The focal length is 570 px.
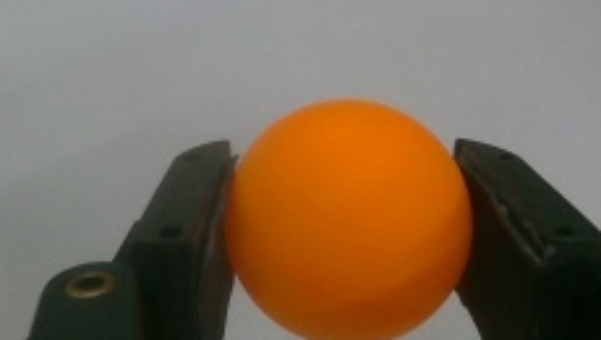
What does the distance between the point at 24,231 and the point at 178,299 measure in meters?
0.145

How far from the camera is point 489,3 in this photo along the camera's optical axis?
1.052 ft

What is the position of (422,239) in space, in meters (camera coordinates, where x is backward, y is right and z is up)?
(-0.072, 0.015, -0.009)

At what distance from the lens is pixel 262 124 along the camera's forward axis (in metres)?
0.241

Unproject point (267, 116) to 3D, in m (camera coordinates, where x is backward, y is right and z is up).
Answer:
(-0.243, -0.014, 0.023)

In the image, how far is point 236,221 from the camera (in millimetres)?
84

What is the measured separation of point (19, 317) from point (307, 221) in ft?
0.478

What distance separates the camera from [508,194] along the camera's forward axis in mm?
75

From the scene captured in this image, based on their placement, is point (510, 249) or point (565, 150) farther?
point (565, 150)

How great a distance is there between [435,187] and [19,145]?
18.4 centimetres

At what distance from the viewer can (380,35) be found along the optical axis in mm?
286

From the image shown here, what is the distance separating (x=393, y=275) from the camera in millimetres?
72

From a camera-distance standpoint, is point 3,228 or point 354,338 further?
point 3,228

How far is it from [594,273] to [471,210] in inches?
0.72

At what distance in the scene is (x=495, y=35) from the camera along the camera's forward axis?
0.307 meters

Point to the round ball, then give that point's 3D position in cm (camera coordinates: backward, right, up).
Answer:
(348,221), at (-6.9, 0.6, -0.6)

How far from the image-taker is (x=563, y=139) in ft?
0.905
